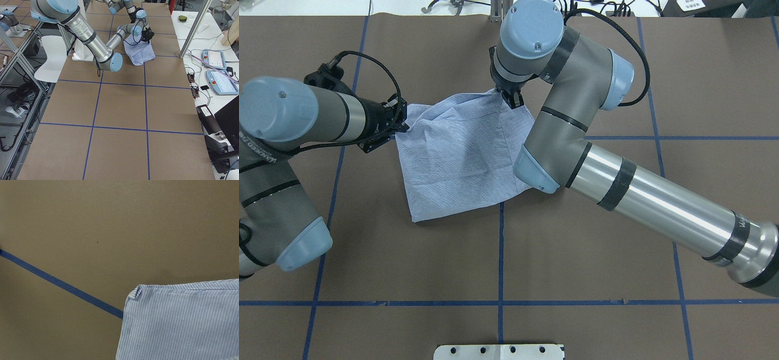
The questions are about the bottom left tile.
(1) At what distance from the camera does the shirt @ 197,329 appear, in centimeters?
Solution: About 27.1cm from the camera.
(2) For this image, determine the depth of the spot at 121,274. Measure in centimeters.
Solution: Somewhere near 31.0cm.
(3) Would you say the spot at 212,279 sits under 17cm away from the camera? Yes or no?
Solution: No.
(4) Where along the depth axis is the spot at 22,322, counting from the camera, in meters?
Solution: Estimated at 0.373m.
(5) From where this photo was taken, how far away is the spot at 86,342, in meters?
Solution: The depth is 0.328m.
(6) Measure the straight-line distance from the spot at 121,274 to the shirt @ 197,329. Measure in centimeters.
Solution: About 10.9cm, straight-line.
